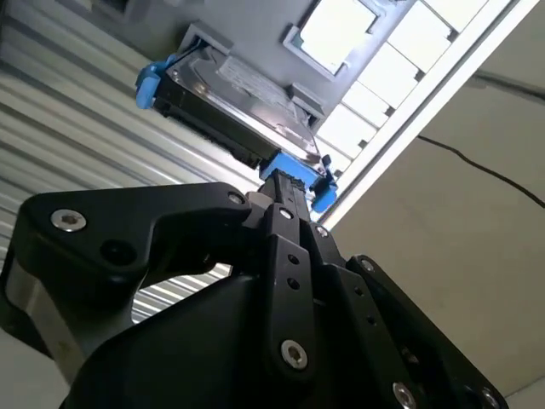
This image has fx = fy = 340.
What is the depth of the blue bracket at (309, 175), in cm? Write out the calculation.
True size ≈ 3.9 cm
Edge pixels: (276, 156), (336, 191)
Size in the image = √((336 - 276)² + (191 - 156)²) = 69 px
Depth = focal length · true size / size in the image = 340 · 3.9 / 69 = 19.2 cm
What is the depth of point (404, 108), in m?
0.326
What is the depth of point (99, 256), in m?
0.065
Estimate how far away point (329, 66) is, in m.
0.285
